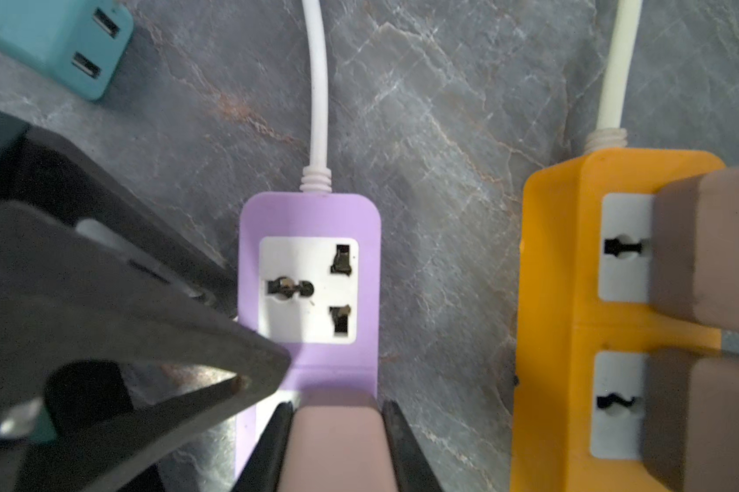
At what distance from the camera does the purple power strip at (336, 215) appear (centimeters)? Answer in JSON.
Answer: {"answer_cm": 10.2}
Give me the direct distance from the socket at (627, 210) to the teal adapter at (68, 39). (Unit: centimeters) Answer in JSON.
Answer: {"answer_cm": 20.8}
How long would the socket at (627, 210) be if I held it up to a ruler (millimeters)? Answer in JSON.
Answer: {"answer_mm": 34}
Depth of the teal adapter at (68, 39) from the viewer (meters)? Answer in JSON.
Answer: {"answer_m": 0.111}
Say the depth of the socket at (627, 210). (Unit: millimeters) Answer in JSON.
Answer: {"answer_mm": 98}
